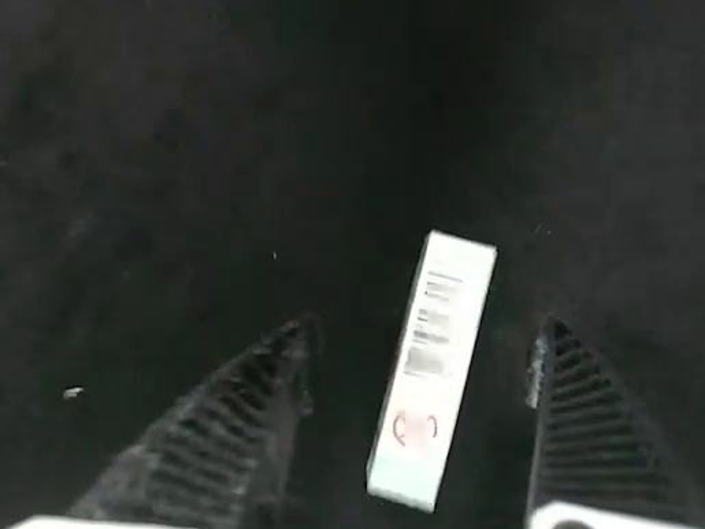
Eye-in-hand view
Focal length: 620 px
Prompt: What's the z-distance of the black table @ (111, 114) from the camera? Report lengths in cm. Return JSON.
Response: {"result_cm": 18.8}

Prompt: Is the spot at pixel (593, 462) nearer to the camera than the spot at pixel (693, 420), or the other way round? Return JSON.
Response: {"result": "spot at pixel (593, 462)"}

Prompt: please estimate depth for the spot at pixel (43, 26)
Report lengths in cm. Return JSON.
Response: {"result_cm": 19.4}

Prompt: How far away from the viewer does the spot at pixel (160, 313) sit? Report lengths in cm. Return JSON.
Response: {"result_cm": 17.8}

